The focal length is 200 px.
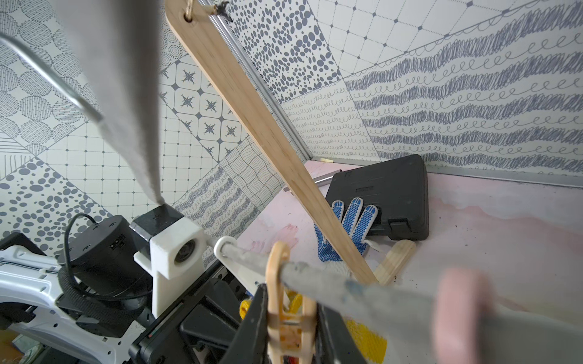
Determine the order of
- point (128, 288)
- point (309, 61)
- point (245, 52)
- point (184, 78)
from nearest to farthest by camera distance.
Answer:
point (128, 288) → point (309, 61) → point (184, 78) → point (245, 52)

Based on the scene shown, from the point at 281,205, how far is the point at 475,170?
0.574 meters

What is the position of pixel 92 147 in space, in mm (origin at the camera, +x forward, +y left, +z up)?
(615, 595, 85)

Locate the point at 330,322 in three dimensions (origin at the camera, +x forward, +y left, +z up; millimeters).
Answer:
(67, -14, -44)

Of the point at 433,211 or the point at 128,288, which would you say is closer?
the point at 128,288

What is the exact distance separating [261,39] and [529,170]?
2.414ft

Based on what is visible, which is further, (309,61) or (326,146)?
(326,146)

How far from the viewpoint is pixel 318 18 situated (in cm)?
47.4

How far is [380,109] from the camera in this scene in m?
0.519

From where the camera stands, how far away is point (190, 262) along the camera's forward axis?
0.530 feet

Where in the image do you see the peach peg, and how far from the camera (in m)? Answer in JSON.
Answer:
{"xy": [278, 283], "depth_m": 0.073}

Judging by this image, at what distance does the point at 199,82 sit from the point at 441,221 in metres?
0.816

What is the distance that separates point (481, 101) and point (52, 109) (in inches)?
40.06

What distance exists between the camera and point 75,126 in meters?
0.592

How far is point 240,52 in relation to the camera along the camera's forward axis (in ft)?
2.555

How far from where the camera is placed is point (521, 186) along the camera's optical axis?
35.8 cm

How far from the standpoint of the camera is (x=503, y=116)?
1.144ft

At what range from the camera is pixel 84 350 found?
1.213 ft
